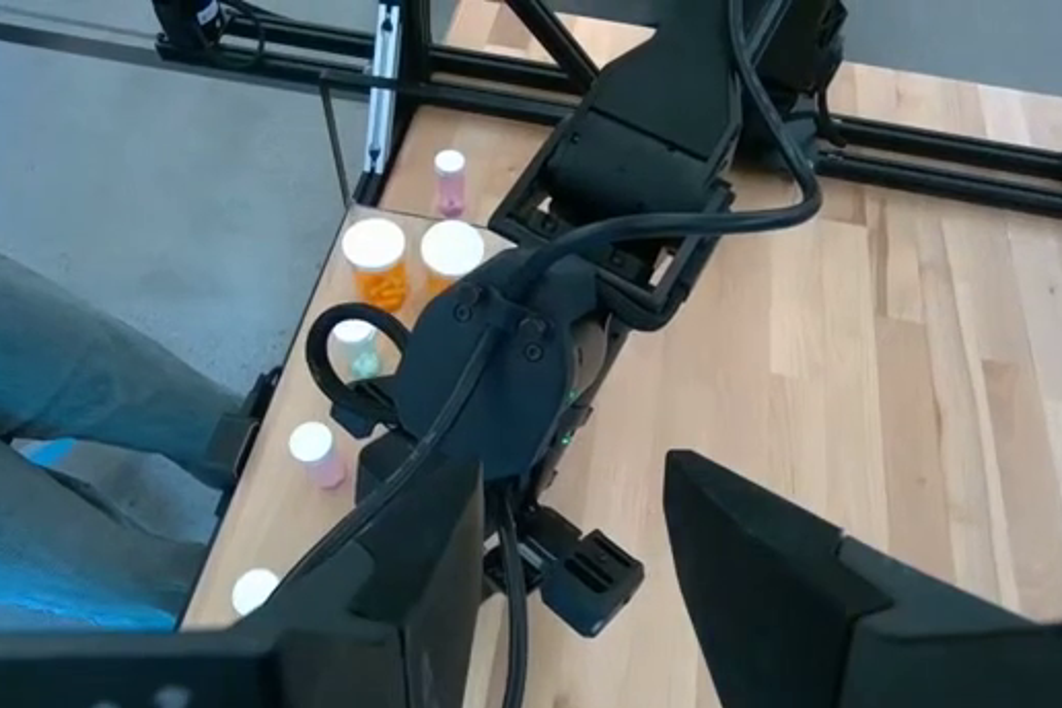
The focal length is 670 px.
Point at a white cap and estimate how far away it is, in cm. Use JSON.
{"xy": [373, 237], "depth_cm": 48.8}
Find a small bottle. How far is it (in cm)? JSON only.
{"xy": [313, 449], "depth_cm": 41.4}
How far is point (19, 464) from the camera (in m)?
0.747
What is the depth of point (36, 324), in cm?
73.7
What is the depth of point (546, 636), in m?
0.467
